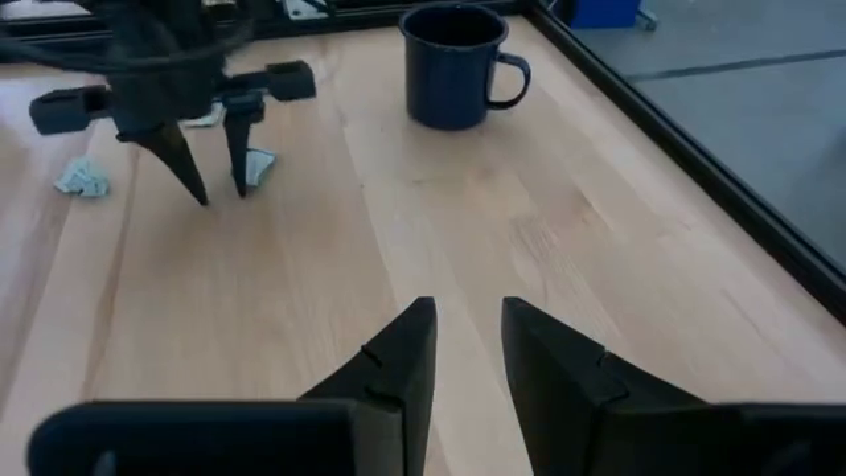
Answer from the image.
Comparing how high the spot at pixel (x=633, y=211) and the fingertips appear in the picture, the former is higher.
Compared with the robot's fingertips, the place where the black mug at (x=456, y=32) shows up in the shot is higher.
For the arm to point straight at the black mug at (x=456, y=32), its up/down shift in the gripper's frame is 4 in up.
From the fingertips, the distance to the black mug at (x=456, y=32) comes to 15 in.
